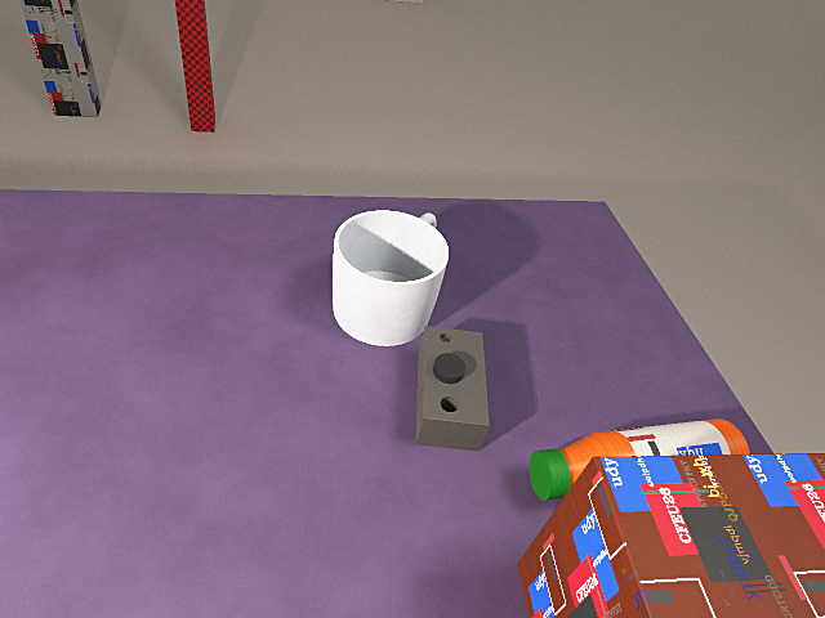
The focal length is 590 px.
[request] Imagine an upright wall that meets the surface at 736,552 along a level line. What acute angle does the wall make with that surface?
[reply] 90°.
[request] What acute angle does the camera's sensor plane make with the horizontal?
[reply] 45°.
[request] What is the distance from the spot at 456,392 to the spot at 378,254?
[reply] 0.15 meters.
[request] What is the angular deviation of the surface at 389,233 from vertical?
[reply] 1°.
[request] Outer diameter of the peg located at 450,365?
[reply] 0.02 meters.
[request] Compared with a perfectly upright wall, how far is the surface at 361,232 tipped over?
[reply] 1°.
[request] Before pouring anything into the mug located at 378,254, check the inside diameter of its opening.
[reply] 0.08 meters.
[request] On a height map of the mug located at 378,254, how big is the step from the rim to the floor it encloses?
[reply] 0.06 meters.
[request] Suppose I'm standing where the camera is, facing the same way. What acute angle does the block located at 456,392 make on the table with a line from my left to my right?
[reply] 88°.
